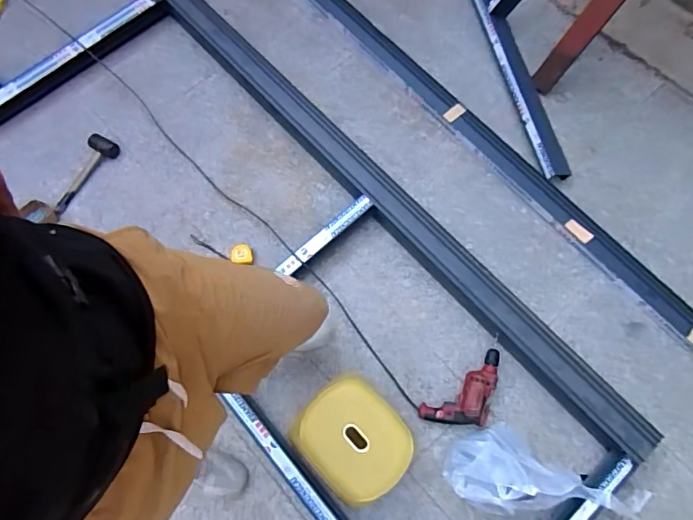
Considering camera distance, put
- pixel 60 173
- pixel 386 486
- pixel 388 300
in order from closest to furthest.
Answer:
pixel 386 486
pixel 388 300
pixel 60 173

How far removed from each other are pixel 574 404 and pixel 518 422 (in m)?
0.16

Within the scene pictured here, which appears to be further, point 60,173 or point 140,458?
point 60,173

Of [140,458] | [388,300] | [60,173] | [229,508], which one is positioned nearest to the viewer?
[140,458]

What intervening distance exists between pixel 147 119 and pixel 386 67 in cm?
90.9

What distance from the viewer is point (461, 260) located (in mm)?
1533

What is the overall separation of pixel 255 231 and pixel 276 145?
13.60 inches

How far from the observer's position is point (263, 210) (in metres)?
1.61

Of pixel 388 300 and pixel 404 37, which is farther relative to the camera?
pixel 404 37

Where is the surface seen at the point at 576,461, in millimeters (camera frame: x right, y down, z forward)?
(660, 578, 1390)

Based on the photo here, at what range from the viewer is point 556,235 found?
1597 millimetres

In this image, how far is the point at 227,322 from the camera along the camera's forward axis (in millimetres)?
686

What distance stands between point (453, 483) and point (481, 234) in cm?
77.6

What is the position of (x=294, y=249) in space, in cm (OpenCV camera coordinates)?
(-16.9, -3.3, 151.2)

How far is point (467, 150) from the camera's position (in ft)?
5.52

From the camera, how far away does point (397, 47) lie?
70.75 inches

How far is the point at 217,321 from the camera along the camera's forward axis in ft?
2.20

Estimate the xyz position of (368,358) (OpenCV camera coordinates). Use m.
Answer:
(0.065, 0.301, 1.450)

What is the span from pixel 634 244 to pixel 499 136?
0.57 meters

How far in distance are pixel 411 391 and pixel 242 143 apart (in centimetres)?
103.1

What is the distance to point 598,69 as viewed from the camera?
182.0 cm

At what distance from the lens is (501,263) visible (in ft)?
5.21

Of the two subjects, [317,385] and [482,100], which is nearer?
[317,385]
